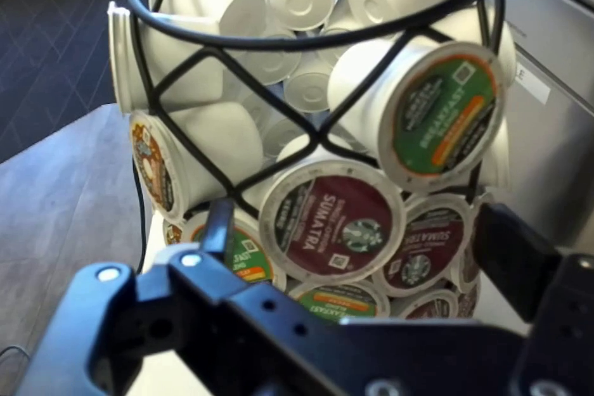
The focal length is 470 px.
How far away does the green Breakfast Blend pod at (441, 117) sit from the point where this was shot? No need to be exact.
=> approx. 0.15 m
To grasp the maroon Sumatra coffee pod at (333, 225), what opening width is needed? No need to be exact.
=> approx. 0.05 m
